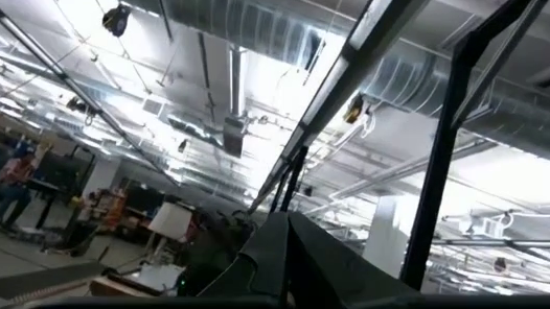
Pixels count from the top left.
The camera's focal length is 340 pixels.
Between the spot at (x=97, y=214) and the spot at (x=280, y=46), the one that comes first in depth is the spot at (x=280, y=46).
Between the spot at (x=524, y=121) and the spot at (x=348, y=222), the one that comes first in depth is the spot at (x=524, y=121).
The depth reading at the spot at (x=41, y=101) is 5.2m.
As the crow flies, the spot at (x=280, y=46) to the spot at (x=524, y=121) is 1.7m.
